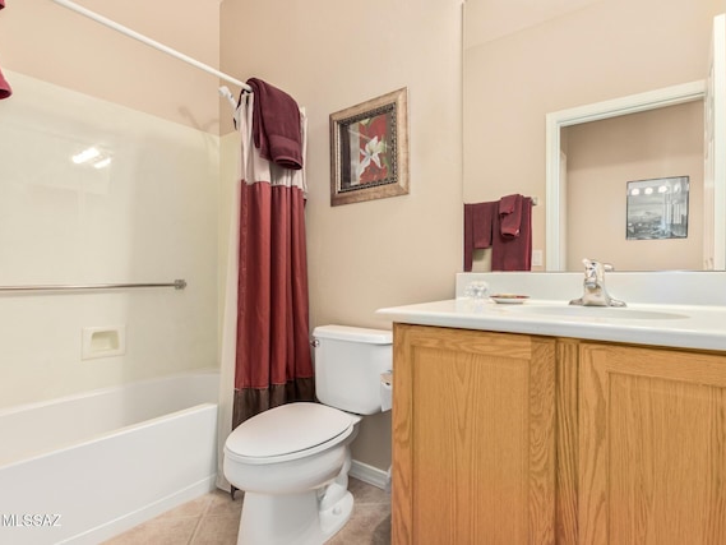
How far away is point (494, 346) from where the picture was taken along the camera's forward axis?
852 millimetres

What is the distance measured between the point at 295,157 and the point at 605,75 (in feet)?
3.91

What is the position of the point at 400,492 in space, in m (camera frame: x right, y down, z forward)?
(0.10, 0.58, 0.99)

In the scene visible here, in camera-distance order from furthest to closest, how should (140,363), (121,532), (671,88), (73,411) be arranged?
(140,363) > (73,411) > (121,532) > (671,88)

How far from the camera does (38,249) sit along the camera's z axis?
1.66 metres

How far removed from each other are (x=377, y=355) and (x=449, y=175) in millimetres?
763

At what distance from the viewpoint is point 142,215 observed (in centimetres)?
200

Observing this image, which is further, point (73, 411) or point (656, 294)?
point (73, 411)

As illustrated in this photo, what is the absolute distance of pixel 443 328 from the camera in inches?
36.5

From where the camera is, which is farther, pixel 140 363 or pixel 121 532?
pixel 140 363

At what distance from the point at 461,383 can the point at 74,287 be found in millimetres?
1813

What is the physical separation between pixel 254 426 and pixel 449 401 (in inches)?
29.2

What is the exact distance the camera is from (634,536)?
0.70 m

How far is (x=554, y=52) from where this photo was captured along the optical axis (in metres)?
1.30

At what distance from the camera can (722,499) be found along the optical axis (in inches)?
24.9

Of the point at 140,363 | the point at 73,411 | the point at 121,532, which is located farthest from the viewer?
the point at 140,363

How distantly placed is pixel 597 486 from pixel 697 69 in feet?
3.84

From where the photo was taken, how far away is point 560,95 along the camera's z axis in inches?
51.0

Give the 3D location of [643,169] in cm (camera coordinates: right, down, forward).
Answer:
(86, -32, 116)

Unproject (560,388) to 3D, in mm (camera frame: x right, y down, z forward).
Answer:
(408, 240, 775)

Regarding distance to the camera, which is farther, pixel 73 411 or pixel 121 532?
pixel 73 411

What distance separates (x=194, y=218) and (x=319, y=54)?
1169mm

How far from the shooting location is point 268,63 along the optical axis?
6.94ft
